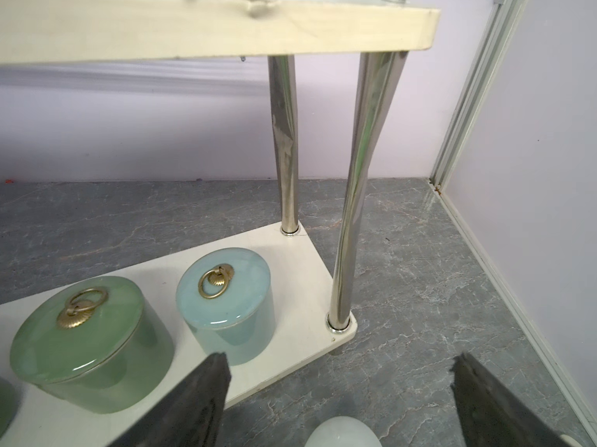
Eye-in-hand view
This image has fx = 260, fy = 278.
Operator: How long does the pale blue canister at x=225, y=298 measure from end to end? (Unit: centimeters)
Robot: Around 10.9 cm long.
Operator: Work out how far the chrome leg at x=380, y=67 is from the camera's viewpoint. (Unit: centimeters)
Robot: Around 12.9 cm.
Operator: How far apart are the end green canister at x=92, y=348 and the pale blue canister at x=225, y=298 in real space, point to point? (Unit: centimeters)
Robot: Roughly 9.2 cm in a straight line.
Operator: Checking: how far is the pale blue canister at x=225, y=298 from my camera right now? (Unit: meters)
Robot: Approximately 0.222 m.
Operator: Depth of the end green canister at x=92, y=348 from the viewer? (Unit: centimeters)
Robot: The camera is 18.9 cm from the end green canister at x=92, y=348.
